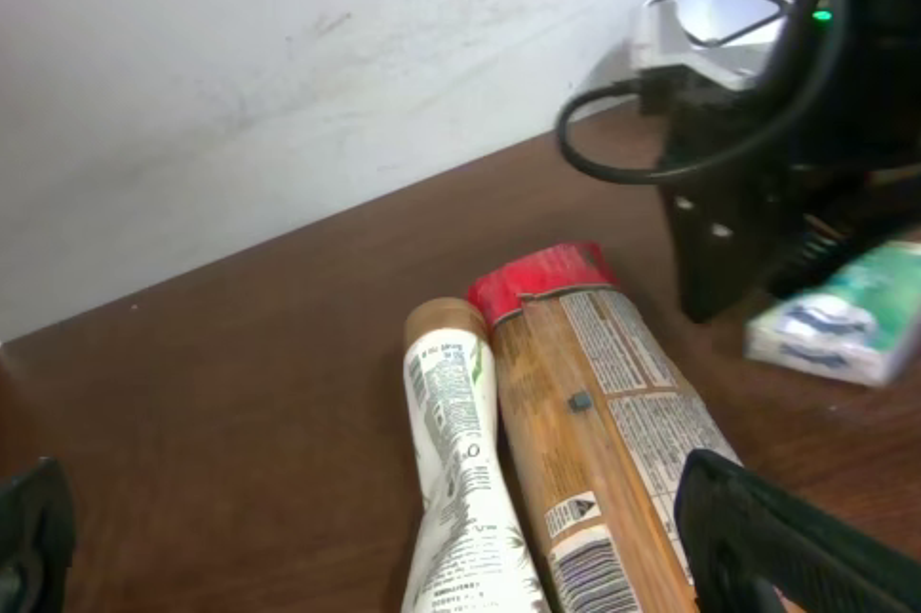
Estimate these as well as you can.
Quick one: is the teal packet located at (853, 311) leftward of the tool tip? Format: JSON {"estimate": false}
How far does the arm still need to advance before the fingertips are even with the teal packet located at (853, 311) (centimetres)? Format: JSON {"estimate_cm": 15.1}
